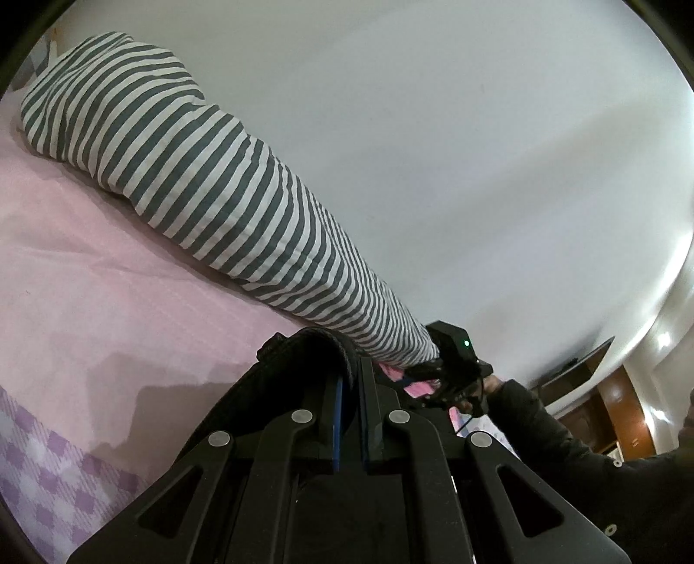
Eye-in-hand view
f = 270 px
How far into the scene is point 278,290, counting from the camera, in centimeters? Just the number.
26

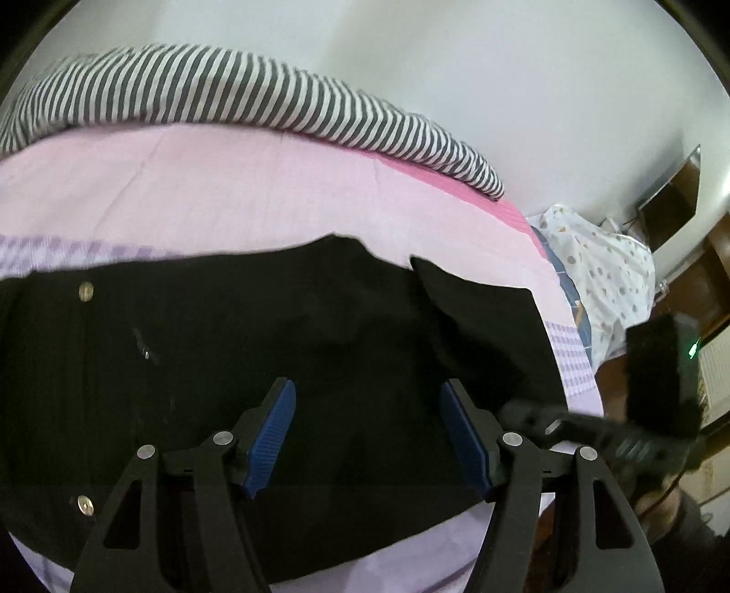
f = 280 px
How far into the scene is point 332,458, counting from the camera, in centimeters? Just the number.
15

